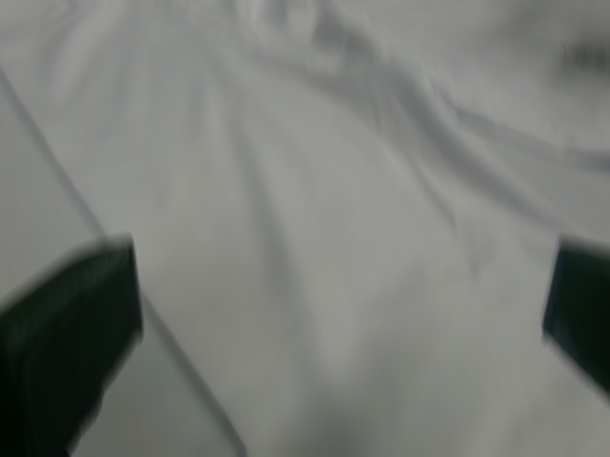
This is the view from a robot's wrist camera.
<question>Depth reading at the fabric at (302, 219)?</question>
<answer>19.3 cm</answer>
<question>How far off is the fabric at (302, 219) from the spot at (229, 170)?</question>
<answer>4.6 cm</answer>
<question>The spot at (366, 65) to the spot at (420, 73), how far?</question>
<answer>3.6 cm</answer>
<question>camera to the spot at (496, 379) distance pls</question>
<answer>15.7 cm</answer>
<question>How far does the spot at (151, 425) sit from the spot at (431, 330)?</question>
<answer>10.8 cm</answer>
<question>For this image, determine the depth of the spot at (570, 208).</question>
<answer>22.9 cm</answer>
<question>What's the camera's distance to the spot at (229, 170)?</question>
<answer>20.7 cm</answer>
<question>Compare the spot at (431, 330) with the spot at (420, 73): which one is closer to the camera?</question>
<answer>the spot at (431, 330)</answer>
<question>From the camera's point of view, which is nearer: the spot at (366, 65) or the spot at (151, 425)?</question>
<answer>the spot at (151, 425)</answer>
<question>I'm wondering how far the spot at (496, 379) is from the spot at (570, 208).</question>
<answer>12.5 cm</answer>
